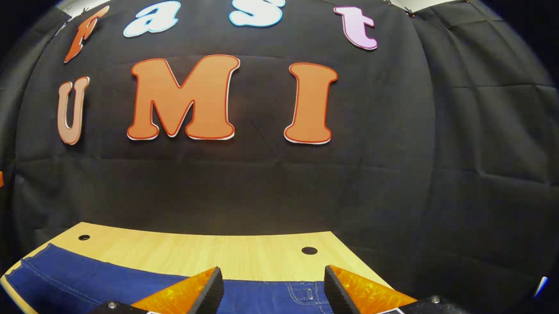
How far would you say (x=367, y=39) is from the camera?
0.721 meters

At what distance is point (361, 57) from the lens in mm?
712

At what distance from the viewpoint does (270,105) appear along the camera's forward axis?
62.9 cm

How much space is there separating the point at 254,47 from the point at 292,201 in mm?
613

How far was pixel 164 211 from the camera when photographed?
58.5 cm

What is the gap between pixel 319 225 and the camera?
723 millimetres

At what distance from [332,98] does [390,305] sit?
70.1cm

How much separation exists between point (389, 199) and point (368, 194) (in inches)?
3.47

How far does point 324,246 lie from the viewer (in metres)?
0.601

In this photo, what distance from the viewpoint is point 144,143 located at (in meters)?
0.546

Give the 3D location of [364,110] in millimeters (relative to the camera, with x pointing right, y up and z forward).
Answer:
(323, 206, 723)

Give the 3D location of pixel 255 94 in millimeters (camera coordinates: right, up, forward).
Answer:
(-72, 224, 615)

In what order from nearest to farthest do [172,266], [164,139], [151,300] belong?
[151,300]
[172,266]
[164,139]

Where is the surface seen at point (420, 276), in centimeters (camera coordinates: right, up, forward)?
(59.1, -51.9, 55.1)

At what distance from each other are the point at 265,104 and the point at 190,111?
0.232 metres

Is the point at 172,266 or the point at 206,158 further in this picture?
the point at 206,158

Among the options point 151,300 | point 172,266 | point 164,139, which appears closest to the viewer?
point 151,300

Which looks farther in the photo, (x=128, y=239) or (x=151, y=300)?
(x=128, y=239)

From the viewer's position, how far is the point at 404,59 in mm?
694

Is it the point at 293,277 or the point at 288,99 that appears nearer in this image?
the point at 293,277

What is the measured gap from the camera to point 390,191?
68.2 cm

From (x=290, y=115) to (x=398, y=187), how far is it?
491 mm

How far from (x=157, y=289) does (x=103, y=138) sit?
1.789ft
